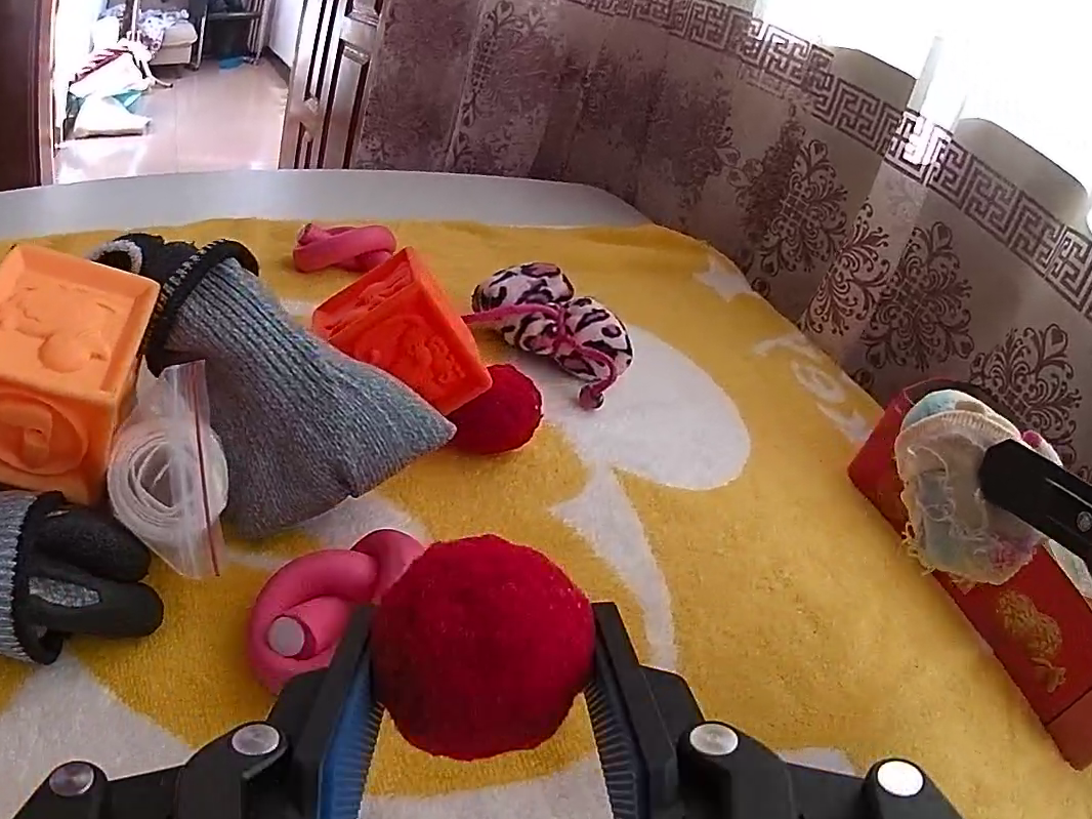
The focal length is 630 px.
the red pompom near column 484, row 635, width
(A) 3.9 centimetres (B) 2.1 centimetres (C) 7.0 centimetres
A

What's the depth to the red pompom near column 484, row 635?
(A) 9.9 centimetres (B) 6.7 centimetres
A

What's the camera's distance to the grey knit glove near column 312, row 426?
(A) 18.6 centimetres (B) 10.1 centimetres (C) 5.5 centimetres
A

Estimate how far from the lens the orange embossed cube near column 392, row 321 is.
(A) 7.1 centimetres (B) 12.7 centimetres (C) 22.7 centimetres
C

